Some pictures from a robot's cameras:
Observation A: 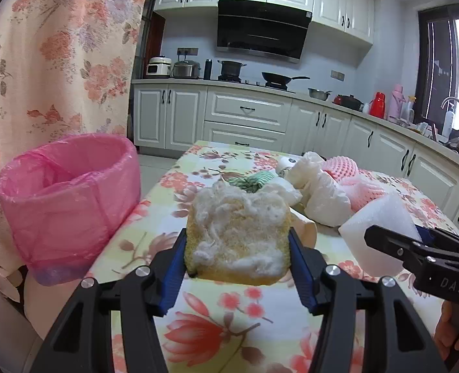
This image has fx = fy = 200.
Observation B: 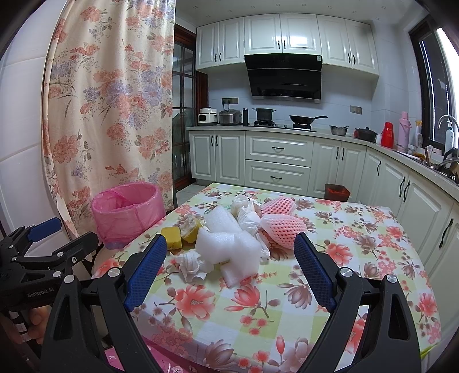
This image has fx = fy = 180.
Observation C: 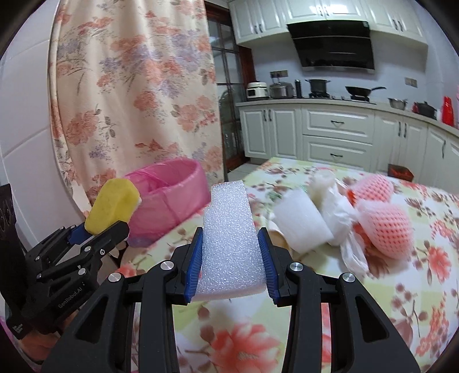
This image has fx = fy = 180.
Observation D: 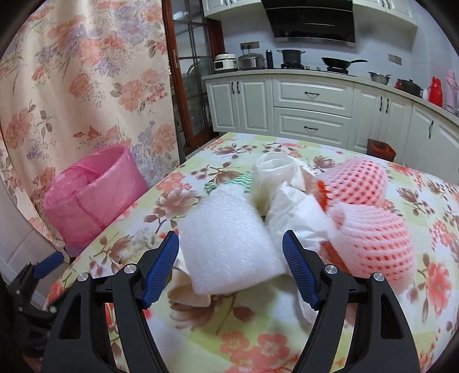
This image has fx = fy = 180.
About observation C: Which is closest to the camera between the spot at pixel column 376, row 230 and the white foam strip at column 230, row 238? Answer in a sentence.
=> The white foam strip at column 230, row 238 is closest.
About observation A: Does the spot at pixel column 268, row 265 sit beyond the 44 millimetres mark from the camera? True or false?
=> True
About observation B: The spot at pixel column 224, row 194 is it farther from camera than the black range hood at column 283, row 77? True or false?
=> False
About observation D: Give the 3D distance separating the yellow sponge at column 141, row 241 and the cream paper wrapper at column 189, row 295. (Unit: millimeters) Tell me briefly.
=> Roughly 86 millimetres in a straight line.
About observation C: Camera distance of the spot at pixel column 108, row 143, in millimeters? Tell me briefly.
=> About 432 millimetres from the camera.
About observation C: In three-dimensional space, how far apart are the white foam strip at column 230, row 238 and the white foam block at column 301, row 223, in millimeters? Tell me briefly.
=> Around 117 millimetres.
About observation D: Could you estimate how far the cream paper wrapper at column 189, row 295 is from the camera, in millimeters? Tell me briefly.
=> 138 millimetres, roughly.
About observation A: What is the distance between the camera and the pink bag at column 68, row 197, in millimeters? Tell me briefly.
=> 151 millimetres, roughly.
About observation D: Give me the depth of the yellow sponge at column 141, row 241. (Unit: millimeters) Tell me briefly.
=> About 180 millimetres.
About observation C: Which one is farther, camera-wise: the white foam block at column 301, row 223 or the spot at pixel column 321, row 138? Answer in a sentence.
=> That would be the spot at pixel column 321, row 138.
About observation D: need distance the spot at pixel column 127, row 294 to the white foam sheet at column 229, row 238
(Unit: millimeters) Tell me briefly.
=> roughly 76 millimetres
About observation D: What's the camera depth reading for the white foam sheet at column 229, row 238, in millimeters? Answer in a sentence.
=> That's 117 millimetres.
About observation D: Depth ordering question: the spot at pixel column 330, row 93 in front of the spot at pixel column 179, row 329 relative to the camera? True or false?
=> False
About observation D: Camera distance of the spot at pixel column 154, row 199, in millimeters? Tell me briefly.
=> Maybe 288 millimetres.
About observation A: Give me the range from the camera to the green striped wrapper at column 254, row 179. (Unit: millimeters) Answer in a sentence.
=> That's 317 millimetres.
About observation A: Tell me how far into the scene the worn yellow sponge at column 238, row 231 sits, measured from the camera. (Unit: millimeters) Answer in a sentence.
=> Its depth is about 106 millimetres.
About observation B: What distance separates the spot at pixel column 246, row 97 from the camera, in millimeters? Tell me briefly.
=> Estimated at 2236 millimetres.
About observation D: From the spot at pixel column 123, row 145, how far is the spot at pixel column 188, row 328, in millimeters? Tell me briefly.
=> About 367 millimetres, straight-line.
